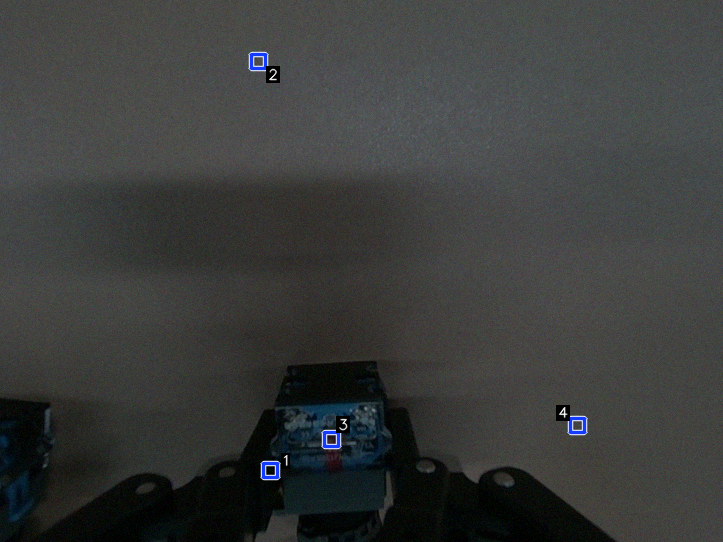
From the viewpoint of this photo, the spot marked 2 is 0.132 m away.
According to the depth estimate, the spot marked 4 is 0.166 m from the camera.
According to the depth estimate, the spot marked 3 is 0.126 m from the camera.
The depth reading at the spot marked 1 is 0.131 m.
